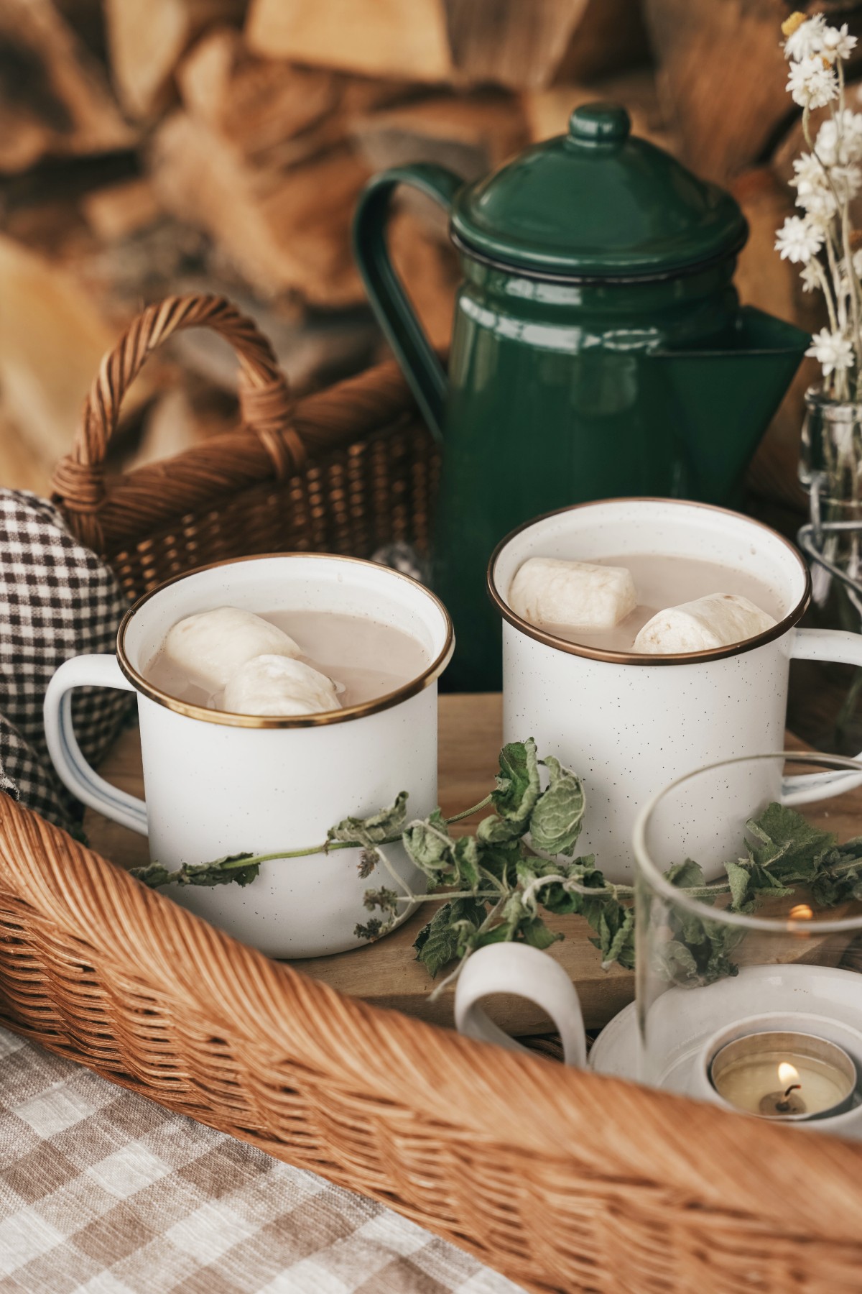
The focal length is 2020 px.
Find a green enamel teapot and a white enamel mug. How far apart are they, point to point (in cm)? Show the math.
Green enamel teapot: pixel (577, 347), depth ≈ 62.6 cm
White enamel mug: pixel (266, 756), depth ≈ 52.3 cm
Difference across the image ≈ 15.0 cm
Depth difference = 62.6 − 52.3 = 10.3 cm
Total distance = √(difference across the image² + depth difference²) = √(15.0² + 10.3²) = 18.2 cm
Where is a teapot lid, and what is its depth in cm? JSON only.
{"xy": [598, 207], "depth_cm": 61.7}
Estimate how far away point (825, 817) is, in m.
0.54
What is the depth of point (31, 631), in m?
0.62
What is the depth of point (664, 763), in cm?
55.0
